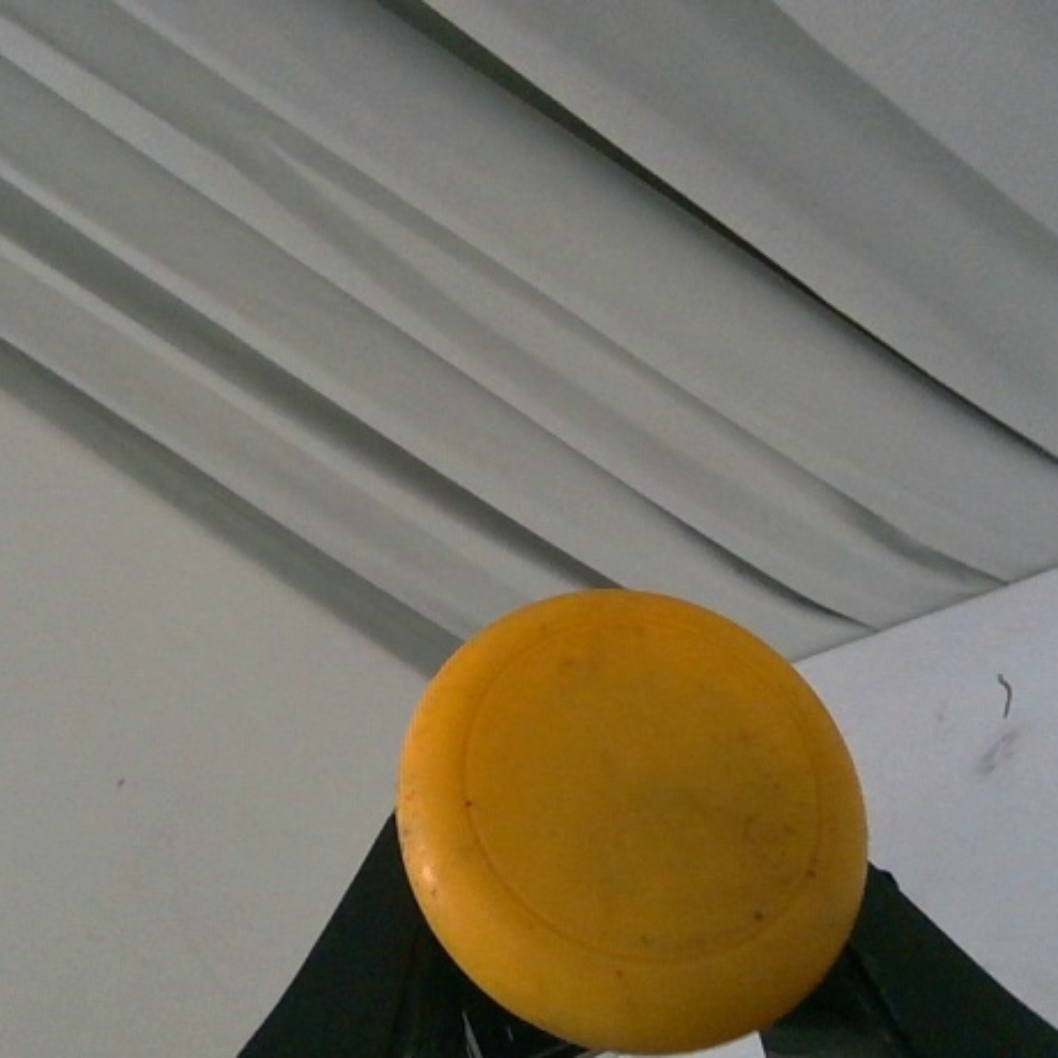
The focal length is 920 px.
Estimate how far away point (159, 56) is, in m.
0.488
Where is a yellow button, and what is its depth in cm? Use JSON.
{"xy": [631, 806], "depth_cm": 6.6}
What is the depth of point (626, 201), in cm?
44.3
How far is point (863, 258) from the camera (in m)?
0.408
